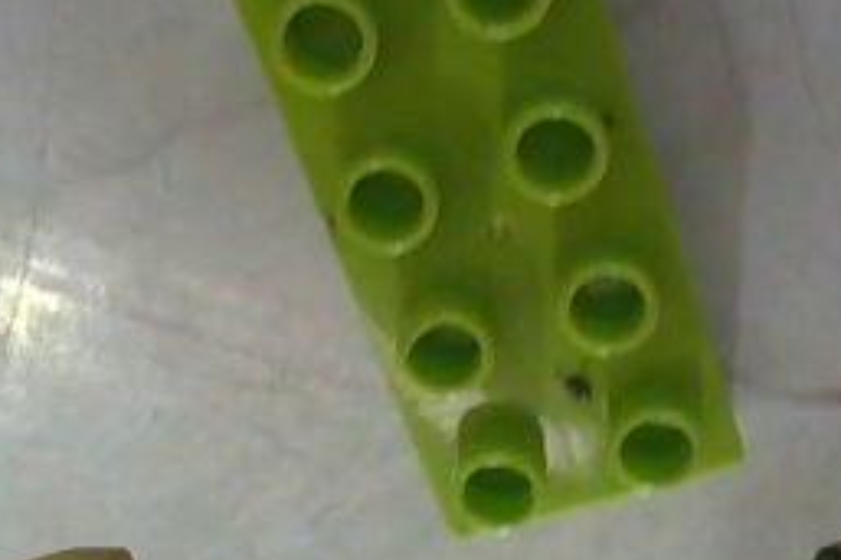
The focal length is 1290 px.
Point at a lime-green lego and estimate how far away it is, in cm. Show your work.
Location: (430, 37)
Edge pixels: (342, 258), (649, 156)
Apparent size = sqrt((649 - 342)^2 + (258 - 156)^2) = 324 px
Real size ≈ 3.1 cm
Depth = focal length * real size / apparent size = 1290 * 3.1 / 324 = 12.3 cm
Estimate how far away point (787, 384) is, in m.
0.14
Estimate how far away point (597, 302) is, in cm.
12.2
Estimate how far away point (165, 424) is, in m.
0.14
